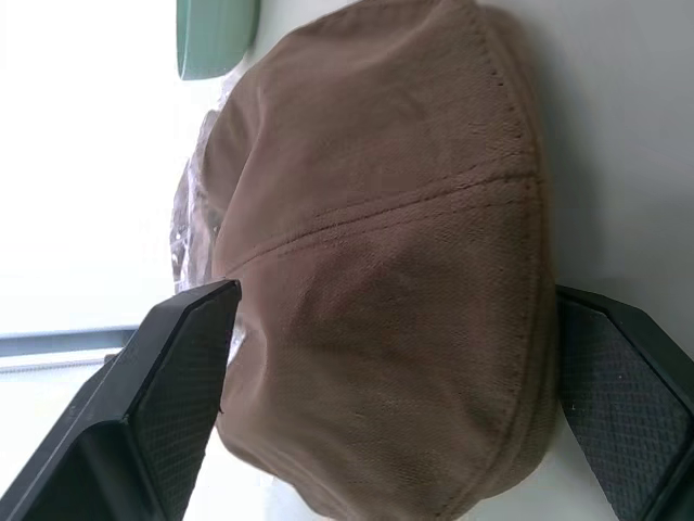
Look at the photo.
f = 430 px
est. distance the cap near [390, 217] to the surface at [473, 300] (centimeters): 2.6
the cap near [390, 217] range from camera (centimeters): 9.8
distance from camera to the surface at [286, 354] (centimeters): 11.7
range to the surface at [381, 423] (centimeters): 10.3
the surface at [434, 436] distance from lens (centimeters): 9.4
